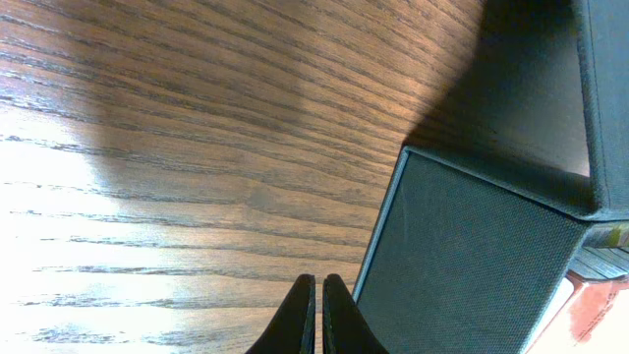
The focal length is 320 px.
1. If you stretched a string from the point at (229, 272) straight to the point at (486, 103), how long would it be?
16.3 cm
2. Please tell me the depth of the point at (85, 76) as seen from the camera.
8.8 cm
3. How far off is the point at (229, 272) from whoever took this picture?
13.6 cm
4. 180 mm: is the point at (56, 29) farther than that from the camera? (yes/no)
no
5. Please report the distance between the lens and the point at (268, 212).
13.5 cm
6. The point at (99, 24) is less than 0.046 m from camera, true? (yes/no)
no
